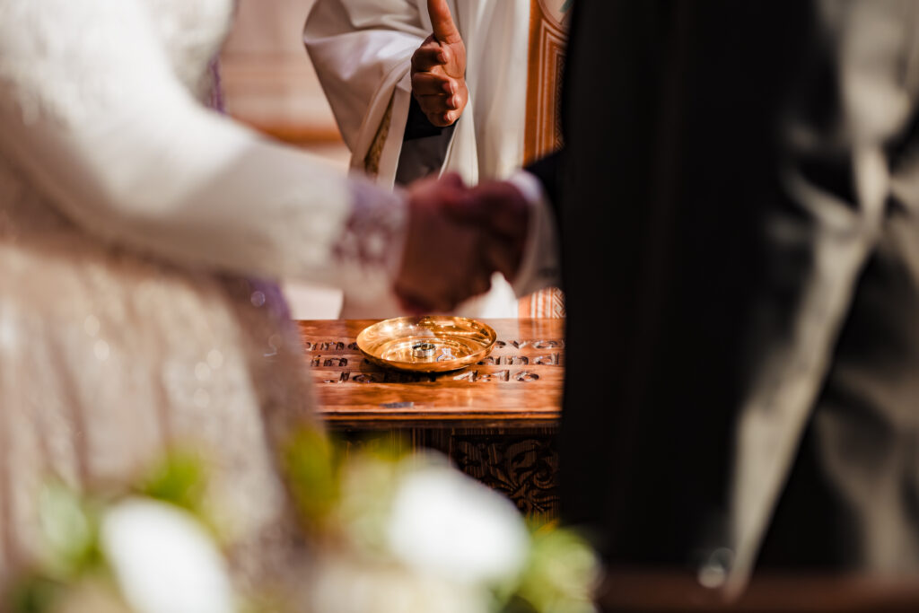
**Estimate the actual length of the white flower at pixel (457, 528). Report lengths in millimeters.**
around 80 millimeters

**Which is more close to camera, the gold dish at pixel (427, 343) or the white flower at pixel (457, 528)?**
the white flower

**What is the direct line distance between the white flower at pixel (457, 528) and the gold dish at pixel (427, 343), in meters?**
around 0.693 meters

